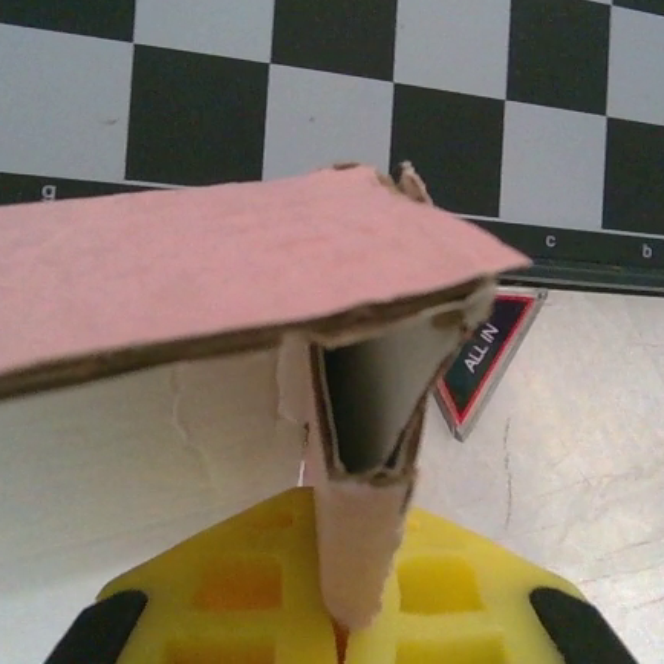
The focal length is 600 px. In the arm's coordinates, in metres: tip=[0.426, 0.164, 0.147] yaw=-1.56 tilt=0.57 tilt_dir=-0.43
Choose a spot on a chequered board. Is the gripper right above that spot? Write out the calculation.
Chequered board: at (580, 83)
Going straight down, the gripper lands at: (256, 433)
Error right in the image ≈ 0.112 m
Error up in the image ≈ 0.115 m
Image right, in the arm's axes = (cos(yaw), sin(yaw)) = (cos(-1.56), sin(-1.56)) = (0.011, -1.000)
Image up, in the arm's axes = (-sin(yaw), cos(yaw)) = (1.000, 0.011)
Move = error right × image right + error up × image up = 0.112 × (0.011, -1.000) + 0.115 × (1.000, 0.011) = (0.116, -0.111) m
New position = tip + move = (0.426, 0.164) + (0.116, -0.111) = (0.542, 0.053) m
Distance to move = √(0.116² + (-0.111)²) = 0.161 m
Lined up (within 0.02 m)? 0.161 ≥ 0.02, so no
